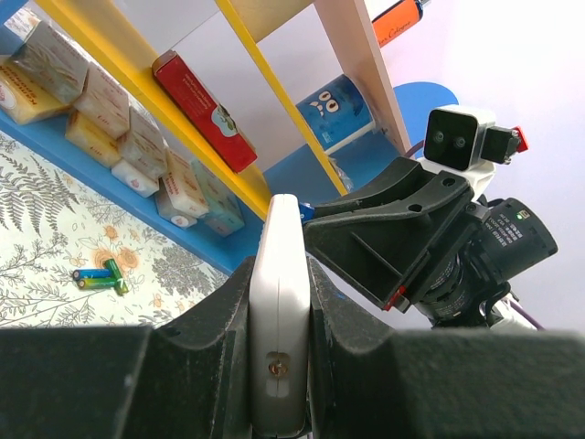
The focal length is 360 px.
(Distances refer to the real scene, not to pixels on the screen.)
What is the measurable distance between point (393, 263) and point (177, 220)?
1.392ft

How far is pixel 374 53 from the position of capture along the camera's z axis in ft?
1.484

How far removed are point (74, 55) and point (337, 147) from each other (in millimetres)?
409

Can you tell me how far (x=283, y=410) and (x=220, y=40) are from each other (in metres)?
0.901

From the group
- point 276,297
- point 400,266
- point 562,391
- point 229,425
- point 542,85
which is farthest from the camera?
point 542,85

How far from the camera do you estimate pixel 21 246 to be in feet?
1.051

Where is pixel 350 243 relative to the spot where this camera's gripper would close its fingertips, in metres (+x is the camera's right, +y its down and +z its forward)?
(0.040, -0.006, 0.062)

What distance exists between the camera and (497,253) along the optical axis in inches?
11.25

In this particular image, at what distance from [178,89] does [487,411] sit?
0.504 m

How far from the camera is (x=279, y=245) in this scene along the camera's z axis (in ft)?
0.390

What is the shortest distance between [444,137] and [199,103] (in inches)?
13.31

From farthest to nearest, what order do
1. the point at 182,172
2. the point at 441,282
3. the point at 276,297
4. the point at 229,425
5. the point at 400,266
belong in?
1. the point at 182,172
2. the point at 441,282
3. the point at 400,266
4. the point at 276,297
5. the point at 229,425

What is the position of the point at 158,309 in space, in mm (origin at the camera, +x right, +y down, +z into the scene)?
(-158, 108, 445)

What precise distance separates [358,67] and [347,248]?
42.1 centimetres

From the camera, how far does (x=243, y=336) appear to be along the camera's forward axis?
0.232ft

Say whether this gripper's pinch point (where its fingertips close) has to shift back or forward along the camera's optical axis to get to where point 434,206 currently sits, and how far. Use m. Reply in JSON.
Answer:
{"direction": "forward", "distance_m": 0.072}

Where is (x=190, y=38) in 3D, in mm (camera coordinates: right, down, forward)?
(-226, -439, 849)

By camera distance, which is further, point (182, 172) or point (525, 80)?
point (525, 80)

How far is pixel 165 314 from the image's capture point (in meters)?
0.454

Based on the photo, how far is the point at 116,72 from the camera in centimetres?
37.3

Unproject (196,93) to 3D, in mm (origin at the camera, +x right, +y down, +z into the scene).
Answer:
(-119, -173, 479)

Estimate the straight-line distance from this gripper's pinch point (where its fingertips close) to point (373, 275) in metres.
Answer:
0.097

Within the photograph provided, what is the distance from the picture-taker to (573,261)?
2.538ft

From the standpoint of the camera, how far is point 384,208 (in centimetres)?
22.0

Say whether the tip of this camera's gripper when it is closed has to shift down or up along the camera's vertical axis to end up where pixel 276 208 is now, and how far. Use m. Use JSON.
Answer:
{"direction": "up", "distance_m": 0.025}

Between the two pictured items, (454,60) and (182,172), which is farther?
(454,60)

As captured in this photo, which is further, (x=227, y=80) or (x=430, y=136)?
(x=227, y=80)
